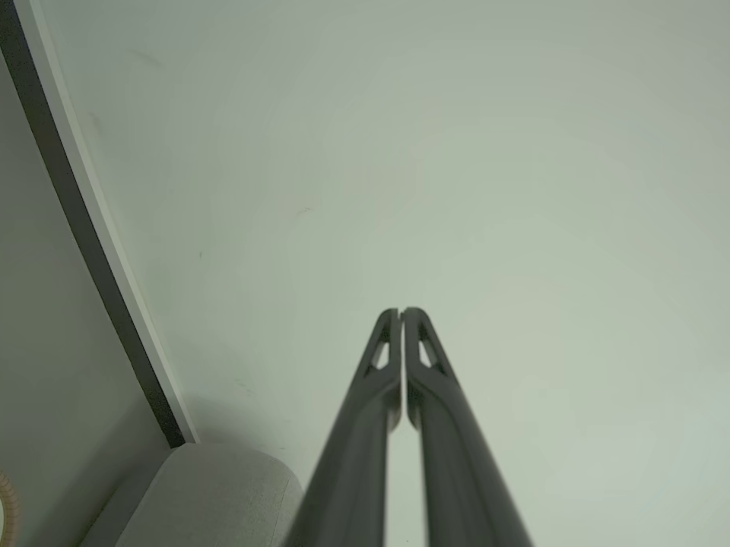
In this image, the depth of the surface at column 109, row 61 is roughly 49.3 centimeters.
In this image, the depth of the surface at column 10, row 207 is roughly 50.9 centimeters.
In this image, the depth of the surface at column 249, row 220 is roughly 58.2 centimeters.
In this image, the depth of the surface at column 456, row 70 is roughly 46.4 centimeters.
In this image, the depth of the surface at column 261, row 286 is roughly 63.6 centimeters.
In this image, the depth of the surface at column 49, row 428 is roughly 55.6 centimeters.
